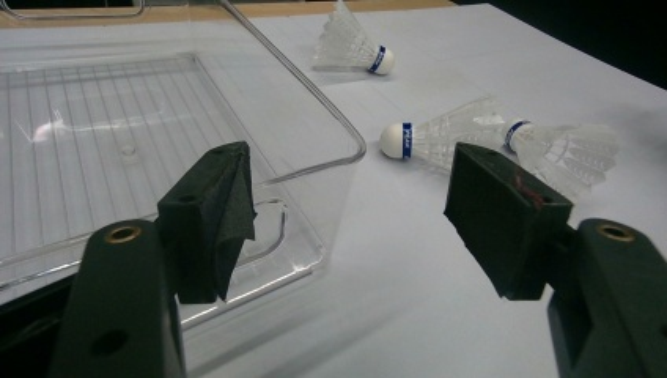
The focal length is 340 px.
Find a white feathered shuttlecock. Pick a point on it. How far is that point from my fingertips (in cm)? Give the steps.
Where the fingertips would meet: at (349, 174), depth ≈ 10.8 cm
White feathered shuttlecock: at (565, 153), depth ≈ 22.8 cm
Forward = object depth - fingertip depth = 22.8 - 10.8 = 12.0 cm
Right of the fingertips ≈ 15.1 cm
Down from the fingertips ≈ -2.0 cm
Distance = sqrt(forward^2 + right^2 + down^2) = sqrt(12.0^2 + 15.1^2 + (-2.0)^2) = 19.4 cm
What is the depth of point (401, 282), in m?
0.181
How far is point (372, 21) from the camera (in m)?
0.461
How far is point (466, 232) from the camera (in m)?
0.101
